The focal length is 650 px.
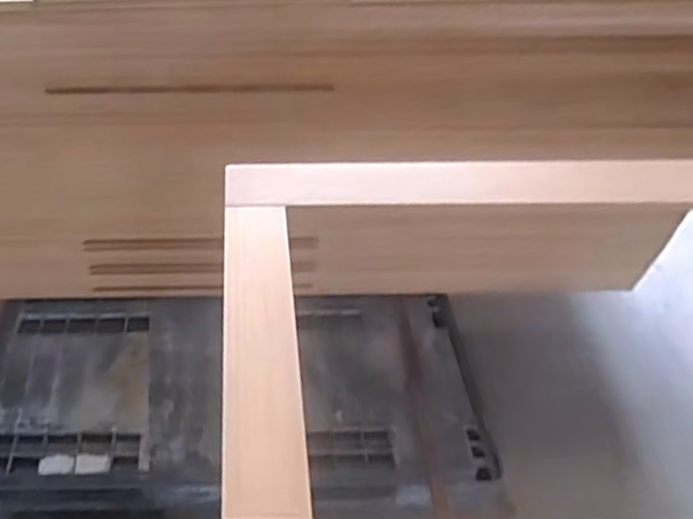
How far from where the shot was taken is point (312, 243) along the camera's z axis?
1.36 metres

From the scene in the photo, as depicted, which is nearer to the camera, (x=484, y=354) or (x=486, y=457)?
(x=486, y=457)

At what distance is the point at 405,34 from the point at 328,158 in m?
0.25

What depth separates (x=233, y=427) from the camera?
19.29 inches

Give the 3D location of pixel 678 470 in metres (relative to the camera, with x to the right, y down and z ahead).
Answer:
(0.642, 0.404, 1.610)

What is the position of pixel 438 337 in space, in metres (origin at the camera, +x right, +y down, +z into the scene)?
(0.176, 0.152, 1.520)

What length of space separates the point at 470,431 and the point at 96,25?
103.3 centimetres

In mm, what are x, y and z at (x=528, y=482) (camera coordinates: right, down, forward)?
(333, 422, 1508)

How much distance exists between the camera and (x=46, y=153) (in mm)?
1178

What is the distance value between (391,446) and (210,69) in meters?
0.80

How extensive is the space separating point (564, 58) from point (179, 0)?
0.65m

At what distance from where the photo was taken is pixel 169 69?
0.96m

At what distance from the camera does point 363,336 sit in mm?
1490

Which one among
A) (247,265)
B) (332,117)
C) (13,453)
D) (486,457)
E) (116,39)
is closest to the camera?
(247,265)

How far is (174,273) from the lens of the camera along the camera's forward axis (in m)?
1.34

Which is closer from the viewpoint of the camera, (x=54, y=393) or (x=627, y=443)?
(x=54, y=393)

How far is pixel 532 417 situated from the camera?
1576 mm

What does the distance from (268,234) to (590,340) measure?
4.177ft

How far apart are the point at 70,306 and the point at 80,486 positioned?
1.258ft

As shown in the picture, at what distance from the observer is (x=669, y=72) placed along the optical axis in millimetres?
1166

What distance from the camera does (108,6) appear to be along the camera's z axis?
0.89 meters

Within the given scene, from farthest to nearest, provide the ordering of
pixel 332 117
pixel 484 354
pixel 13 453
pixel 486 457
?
1. pixel 484 354
2. pixel 486 457
3. pixel 13 453
4. pixel 332 117

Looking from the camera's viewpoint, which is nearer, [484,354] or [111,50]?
[111,50]
